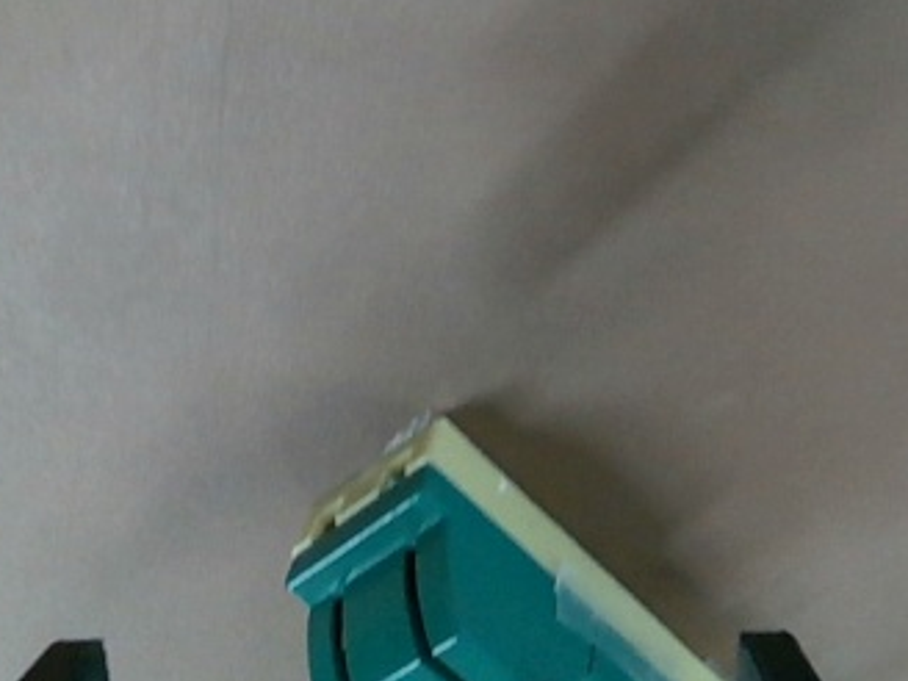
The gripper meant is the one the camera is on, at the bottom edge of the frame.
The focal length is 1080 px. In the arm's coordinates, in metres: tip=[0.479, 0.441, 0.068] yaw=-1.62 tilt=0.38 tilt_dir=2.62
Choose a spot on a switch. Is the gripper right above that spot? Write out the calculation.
Switch: pixel (491, 660)
Where the gripper would land: (500, 403)
Gap right in the picture ≈ 0.005 m
Gap up in the picture ≈ -0.027 m
Picture right, in the arm's axes = (cos(yaw), sin(yaw)) = (cos(-1.62), sin(-1.62)) = (-0.049, -0.999)
Picture up, in the arm's axes = (-sin(yaw), cos(yaw)) = (0.999, -0.049)
Move = gap right × picture right + gap up × picture up = 0.005 × (-0.049, -0.999) + (-0.027) × (0.999, -0.049) = (-0.027, -0.004) m
New position = tip + move = (0.479, 0.441) + (-0.027, -0.004) = (0.452, 0.437) m
Distance to move = √((-0.027)² + (-0.004)²) = 0.027 m
Lined up (within 0.02 m)? 0.027 ≥ 0.02, so no
